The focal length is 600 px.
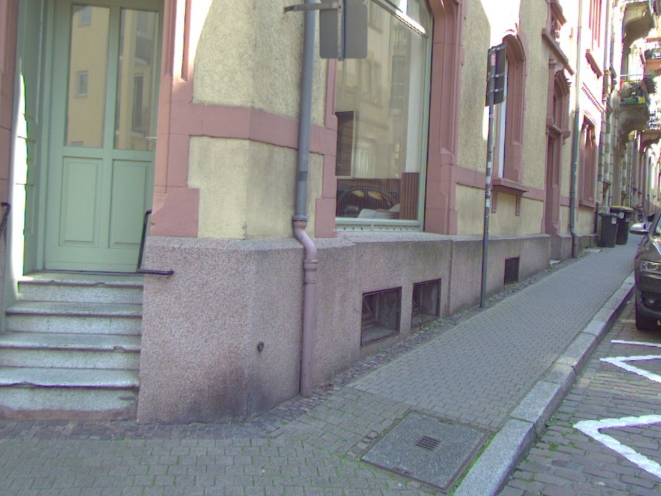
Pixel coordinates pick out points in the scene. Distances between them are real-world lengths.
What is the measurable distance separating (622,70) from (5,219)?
22565 mm

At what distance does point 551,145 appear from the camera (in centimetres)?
1314

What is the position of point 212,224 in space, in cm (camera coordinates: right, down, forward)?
(-77, -15, 385)

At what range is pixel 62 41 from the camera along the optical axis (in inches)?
177

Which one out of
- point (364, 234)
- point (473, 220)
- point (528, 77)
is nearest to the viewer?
point (364, 234)

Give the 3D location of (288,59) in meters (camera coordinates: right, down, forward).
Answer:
(-0.30, -1.28, 4.12)

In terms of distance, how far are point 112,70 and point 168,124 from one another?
1.24m

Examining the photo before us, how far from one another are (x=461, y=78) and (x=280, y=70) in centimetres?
378

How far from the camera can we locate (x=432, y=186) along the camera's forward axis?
7222 millimetres

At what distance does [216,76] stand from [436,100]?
157 inches

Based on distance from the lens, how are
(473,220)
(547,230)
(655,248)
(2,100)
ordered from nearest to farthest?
(2,100)
(655,248)
(473,220)
(547,230)

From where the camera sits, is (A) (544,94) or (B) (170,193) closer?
(B) (170,193)

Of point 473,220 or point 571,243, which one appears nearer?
point 473,220

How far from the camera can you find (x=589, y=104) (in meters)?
15.8

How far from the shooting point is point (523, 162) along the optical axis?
32.9 feet

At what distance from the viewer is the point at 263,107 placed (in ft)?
12.8

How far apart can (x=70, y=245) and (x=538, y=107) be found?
346 inches

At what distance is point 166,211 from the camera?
374 centimetres

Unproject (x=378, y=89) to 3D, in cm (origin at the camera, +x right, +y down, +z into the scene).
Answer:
(72, -230, 895)

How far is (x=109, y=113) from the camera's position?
4593 millimetres

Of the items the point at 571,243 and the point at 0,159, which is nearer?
the point at 0,159

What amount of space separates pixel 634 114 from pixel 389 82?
51.6 ft

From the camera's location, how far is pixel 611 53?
1825cm
